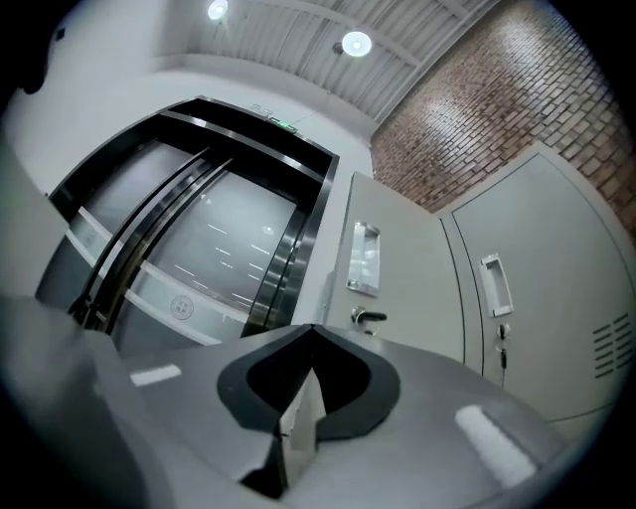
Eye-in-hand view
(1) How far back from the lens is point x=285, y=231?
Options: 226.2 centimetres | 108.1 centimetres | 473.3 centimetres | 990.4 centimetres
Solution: 108.1 centimetres
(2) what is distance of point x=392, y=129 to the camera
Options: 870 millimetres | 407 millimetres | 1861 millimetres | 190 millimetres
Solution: 1861 millimetres
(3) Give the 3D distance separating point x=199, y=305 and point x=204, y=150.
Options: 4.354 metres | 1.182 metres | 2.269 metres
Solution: 1.182 metres
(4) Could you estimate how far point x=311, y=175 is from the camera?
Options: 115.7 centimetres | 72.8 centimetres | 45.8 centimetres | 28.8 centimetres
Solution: 115.7 centimetres
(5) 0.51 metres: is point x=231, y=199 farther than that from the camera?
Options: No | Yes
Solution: Yes
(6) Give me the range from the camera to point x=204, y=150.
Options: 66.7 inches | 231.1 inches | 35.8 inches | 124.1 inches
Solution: 35.8 inches
